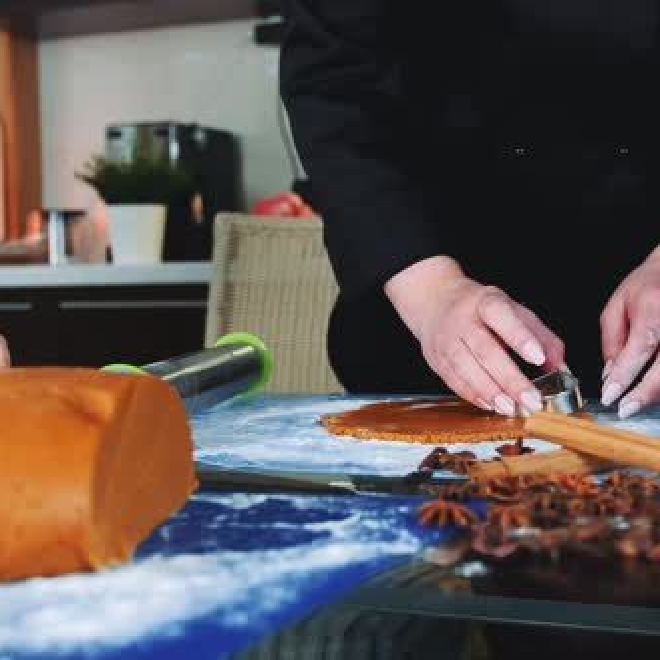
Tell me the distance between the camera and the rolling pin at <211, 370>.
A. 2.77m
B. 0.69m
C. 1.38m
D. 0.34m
C. 1.38m
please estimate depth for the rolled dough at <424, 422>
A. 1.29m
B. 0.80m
A. 1.29m
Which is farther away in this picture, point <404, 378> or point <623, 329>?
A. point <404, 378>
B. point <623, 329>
A. point <404, 378>
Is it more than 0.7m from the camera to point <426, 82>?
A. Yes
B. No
A. Yes
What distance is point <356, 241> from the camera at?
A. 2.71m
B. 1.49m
B. 1.49m
